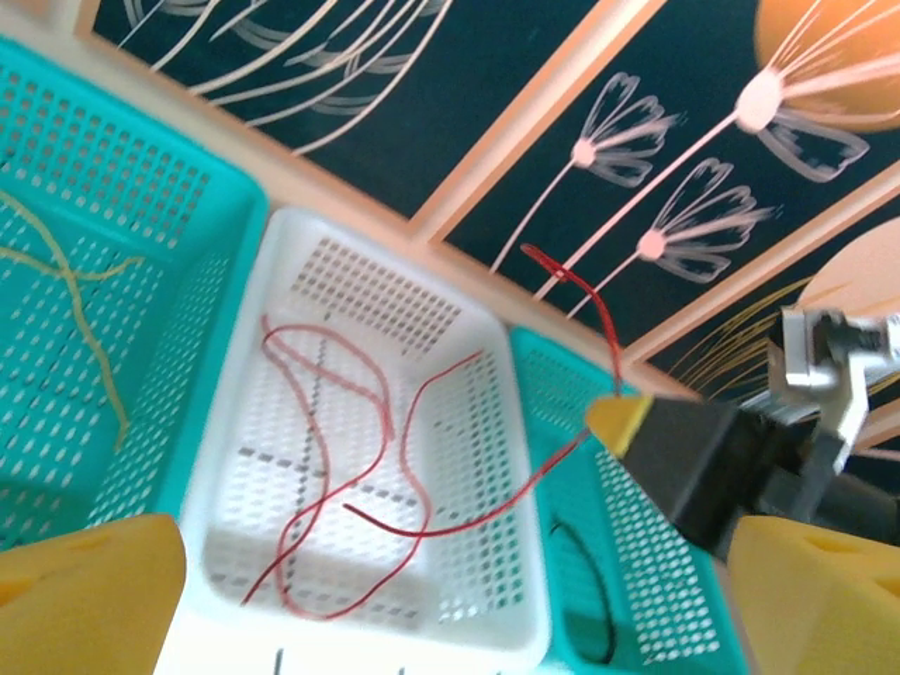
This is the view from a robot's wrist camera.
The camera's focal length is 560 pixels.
What planar nudge makes the fingers point straight at the white basket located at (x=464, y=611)? I need it in m. Format: JSON Count right and up as positive.

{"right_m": 0.011, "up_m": -0.313}

In the direction the gripper is pointing, how far off is the white basket? I need it in m. Format: JSON

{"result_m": 0.228}

